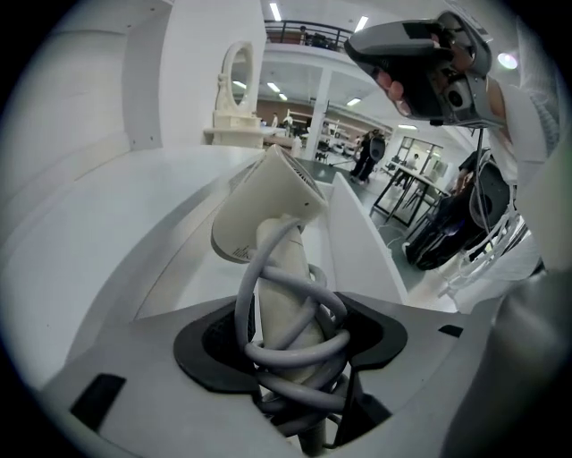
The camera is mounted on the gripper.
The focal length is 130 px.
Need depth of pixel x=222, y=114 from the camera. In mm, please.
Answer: Close to 786 millimetres.
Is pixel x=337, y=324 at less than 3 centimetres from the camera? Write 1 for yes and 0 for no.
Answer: 0
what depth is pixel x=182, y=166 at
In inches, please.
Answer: That's 7.1 inches.
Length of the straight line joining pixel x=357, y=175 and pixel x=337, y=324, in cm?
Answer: approx 343.3 centimetres
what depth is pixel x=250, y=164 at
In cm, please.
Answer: I'd say 25.4 centimetres.
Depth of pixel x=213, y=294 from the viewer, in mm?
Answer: It's 165 millimetres away.
